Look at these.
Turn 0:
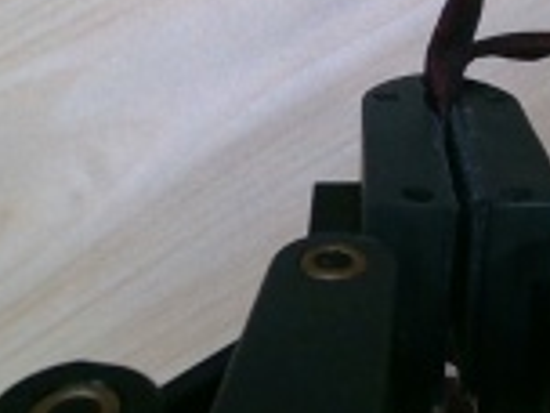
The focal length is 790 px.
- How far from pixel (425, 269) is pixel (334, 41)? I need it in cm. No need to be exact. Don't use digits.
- Ten centimetres
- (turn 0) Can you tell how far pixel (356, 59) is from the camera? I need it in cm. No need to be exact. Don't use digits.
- Seventeen centimetres
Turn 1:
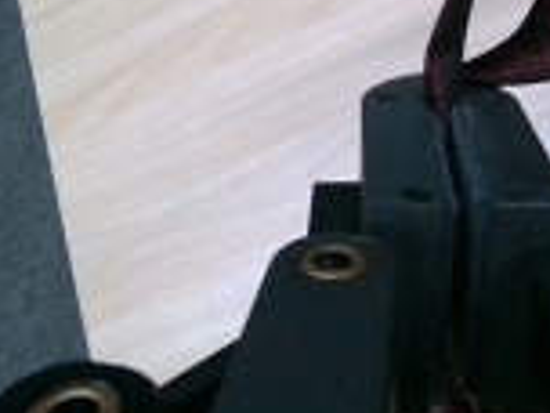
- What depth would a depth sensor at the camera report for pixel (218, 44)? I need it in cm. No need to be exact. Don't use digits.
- Thirty-four centimetres
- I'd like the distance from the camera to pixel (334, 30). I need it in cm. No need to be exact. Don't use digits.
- Thirty-two centimetres
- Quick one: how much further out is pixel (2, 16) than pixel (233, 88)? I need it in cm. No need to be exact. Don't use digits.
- Ninety-six centimetres
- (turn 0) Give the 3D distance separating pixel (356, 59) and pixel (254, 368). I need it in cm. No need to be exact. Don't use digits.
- Twelve centimetres
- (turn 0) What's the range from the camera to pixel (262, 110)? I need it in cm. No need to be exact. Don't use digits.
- Eighteen centimetres
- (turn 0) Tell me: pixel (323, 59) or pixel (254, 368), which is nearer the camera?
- Pixel (254, 368)
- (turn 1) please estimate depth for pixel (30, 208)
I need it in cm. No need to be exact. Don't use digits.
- One hundred sixteen centimetres
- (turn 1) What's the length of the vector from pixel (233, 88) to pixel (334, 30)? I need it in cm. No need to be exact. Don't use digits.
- Five centimetres
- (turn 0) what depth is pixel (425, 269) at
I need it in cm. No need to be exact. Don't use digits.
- Nine centimetres
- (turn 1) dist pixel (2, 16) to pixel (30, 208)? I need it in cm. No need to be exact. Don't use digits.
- Thirty-five centimetres
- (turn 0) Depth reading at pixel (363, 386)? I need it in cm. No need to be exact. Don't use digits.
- Six centimetres
